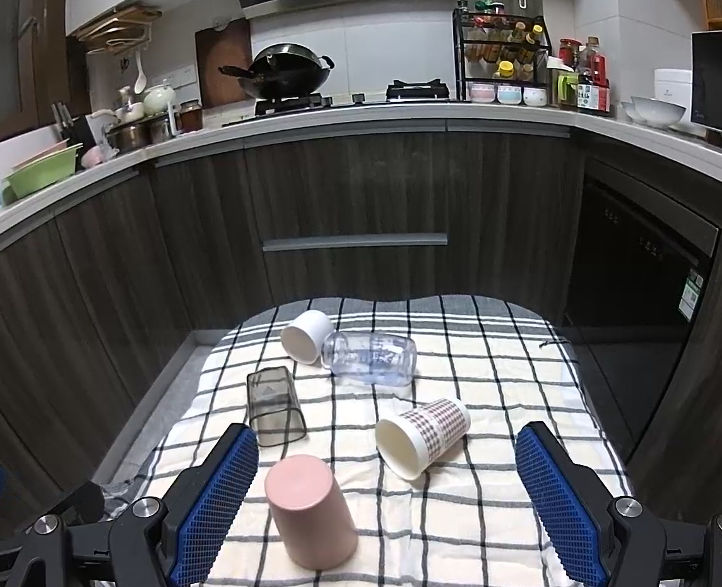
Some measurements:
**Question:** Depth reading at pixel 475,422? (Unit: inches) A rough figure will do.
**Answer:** Roughly 18 inches.

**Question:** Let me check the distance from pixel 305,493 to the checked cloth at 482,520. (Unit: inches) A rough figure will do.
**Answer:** Looks like 7 inches.

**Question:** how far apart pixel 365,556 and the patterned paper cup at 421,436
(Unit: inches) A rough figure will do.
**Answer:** It's about 5 inches.

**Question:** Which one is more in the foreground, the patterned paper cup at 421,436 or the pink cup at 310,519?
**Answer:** the pink cup

